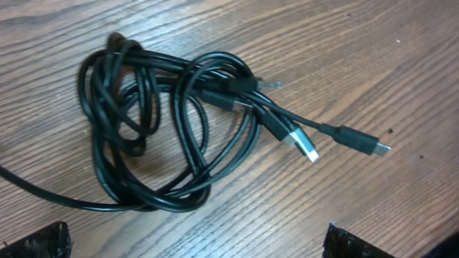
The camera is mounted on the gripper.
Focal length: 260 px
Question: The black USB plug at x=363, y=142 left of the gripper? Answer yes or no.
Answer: no

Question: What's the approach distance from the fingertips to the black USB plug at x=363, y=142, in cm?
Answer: 7.9

